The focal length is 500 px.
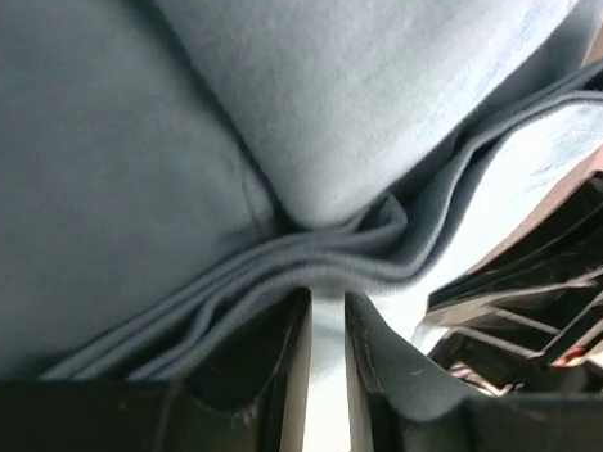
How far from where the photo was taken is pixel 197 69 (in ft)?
0.276

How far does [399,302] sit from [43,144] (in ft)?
0.422

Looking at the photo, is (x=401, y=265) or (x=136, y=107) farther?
(x=401, y=265)

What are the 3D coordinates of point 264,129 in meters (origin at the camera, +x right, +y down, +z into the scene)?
(-0.007, -0.019, 0.098)

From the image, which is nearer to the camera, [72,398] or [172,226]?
[72,398]

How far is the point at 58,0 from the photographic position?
0.216 feet

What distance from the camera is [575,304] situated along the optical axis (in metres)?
0.276

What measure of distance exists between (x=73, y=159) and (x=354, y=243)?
0.265ft

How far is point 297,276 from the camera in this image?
0.129m

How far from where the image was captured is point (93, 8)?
0.227ft

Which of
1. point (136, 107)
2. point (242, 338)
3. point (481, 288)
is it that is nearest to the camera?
point (136, 107)

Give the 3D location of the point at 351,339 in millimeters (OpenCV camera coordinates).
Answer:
(11, 25, 111)

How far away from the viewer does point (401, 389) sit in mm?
74

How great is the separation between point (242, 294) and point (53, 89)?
63 millimetres

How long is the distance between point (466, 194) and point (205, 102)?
0.330ft

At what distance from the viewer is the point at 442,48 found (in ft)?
0.362

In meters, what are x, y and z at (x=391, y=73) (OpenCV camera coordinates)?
(0.019, -0.032, 0.106)

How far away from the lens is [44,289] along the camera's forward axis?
0.089 meters

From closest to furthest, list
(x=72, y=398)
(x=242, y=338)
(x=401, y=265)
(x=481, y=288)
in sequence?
(x=72, y=398), (x=242, y=338), (x=401, y=265), (x=481, y=288)

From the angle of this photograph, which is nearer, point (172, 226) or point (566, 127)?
point (172, 226)

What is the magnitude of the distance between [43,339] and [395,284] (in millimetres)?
104

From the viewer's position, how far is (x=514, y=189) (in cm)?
18.5

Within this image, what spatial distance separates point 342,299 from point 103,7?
106 millimetres
